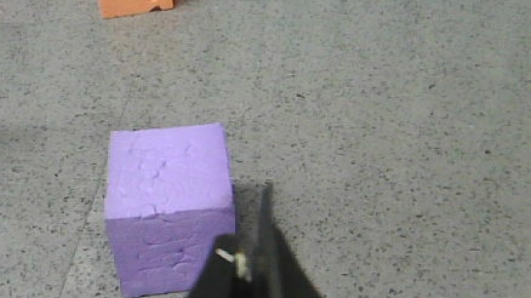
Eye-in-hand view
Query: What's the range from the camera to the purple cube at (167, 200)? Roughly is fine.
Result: ~27 centimetres
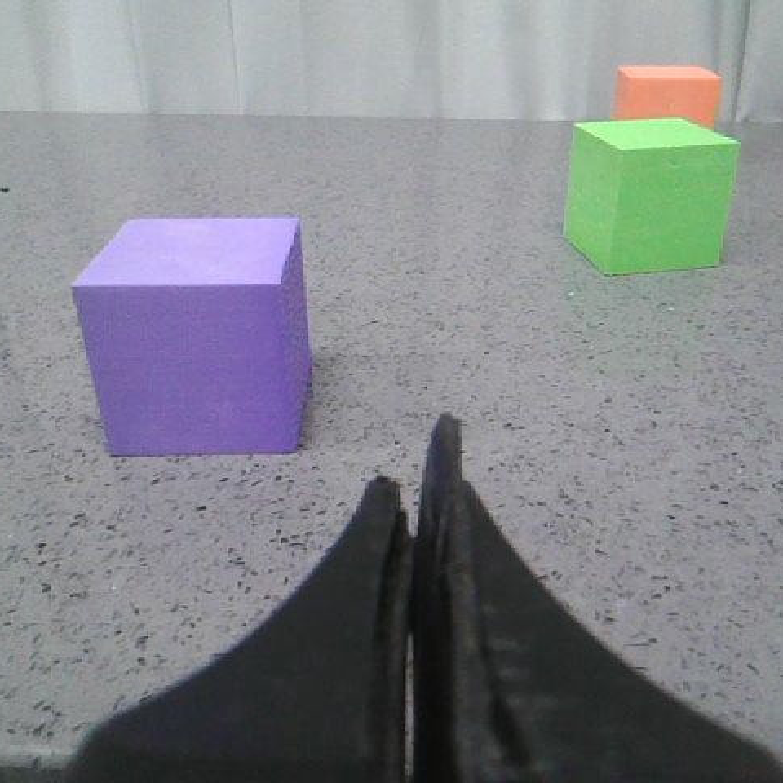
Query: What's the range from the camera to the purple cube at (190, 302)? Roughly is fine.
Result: ~23 centimetres
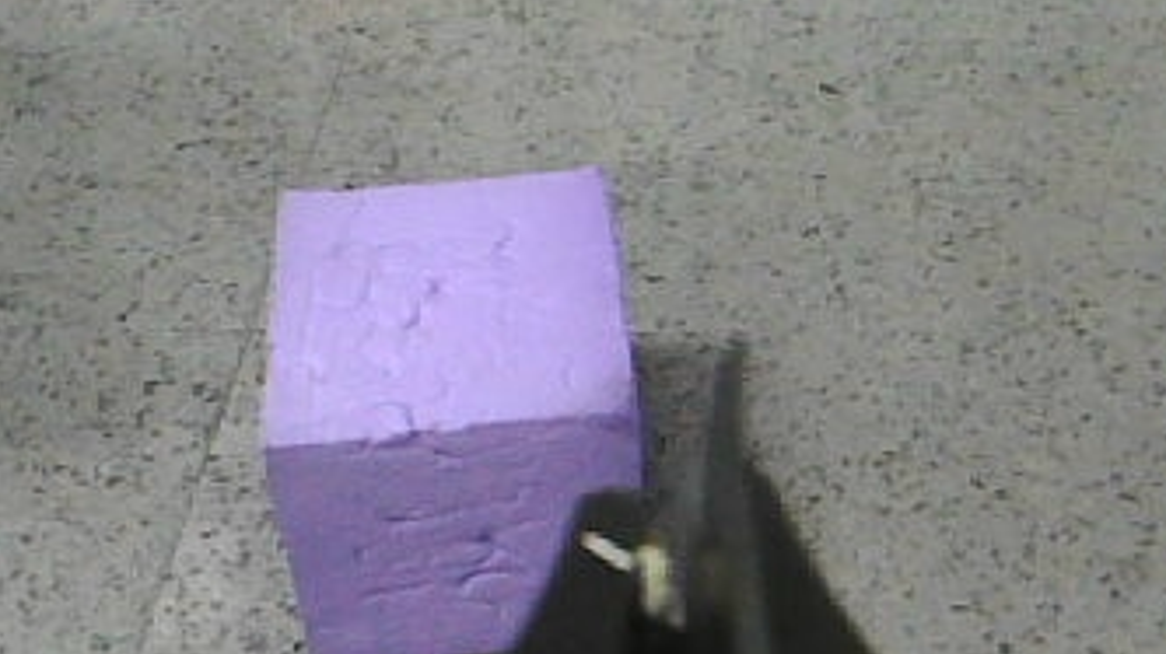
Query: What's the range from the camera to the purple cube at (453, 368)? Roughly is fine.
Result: ~27 centimetres
